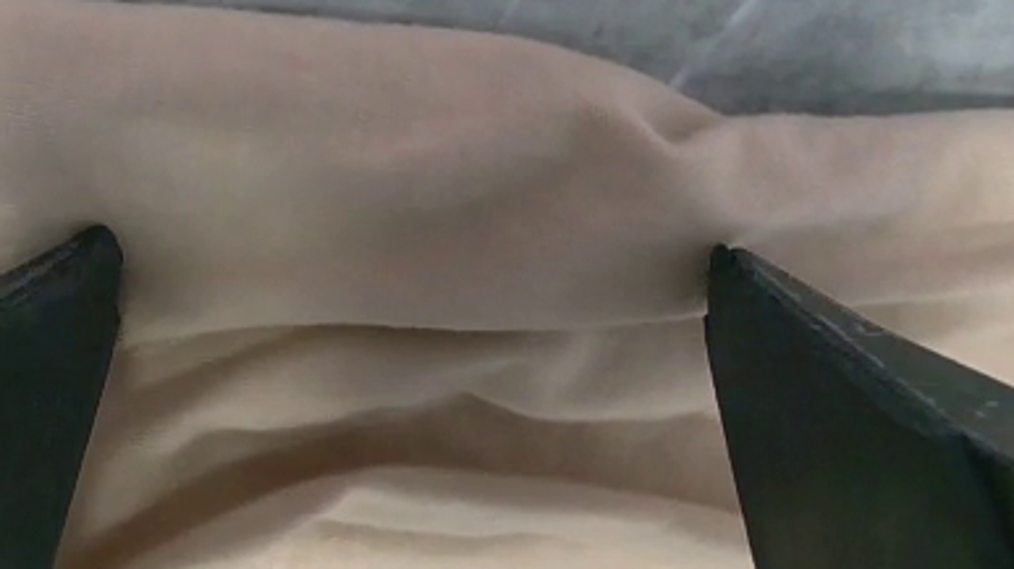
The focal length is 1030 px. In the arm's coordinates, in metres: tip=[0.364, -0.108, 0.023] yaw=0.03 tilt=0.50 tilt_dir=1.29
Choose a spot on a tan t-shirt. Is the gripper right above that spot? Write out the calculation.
Tan t-shirt: at (402, 557)
Going straight down, the gripper lands at: (406, 254)
Gap right in the image ≈ -0.001 m
Gap up in the image ≈ -0.066 m
Image right, in the arm's axes = (cos(yaw), sin(yaw)) = (cos(0.03), sin(0.03)) = (1.000, 0.030)
Image up, in the arm's axes = (-sin(yaw), cos(yaw)) = (-0.030, 1.000)
Move = gap right × image right + gap up × image up = -0.001 × (1.000, 0.030) + (-0.066) × (-0.030, 1.000) = (0.001, -0.066) m
Goal = tip + move = (0.364, -0.108) + (0.001, -0.066) = (0.365, -0.174) m
Length of the move = √(0.001² + (-0.066)²) = 0.066 m
Lined up (within 0.02 m)? 0.066 ≥ 0.02, so no
